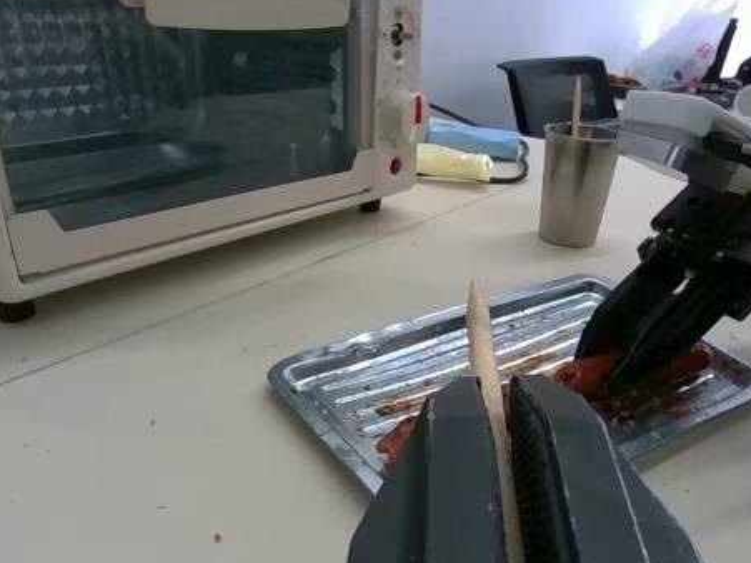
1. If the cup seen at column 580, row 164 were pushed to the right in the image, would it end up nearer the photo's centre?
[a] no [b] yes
[a]
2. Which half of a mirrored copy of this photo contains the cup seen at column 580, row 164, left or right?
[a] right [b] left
[b]
